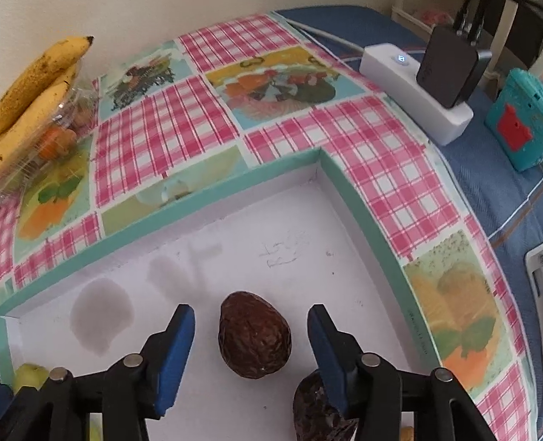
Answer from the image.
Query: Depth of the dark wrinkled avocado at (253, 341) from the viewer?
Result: roughly 10.1 cm
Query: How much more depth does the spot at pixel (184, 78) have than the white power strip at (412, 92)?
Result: roughly 5.3 cm
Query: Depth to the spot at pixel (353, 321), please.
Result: roughly 13.0 cm
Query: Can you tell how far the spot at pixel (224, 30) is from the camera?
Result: roughly 26.7 cm
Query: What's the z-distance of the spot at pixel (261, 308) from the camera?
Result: roughly 11.3 cm
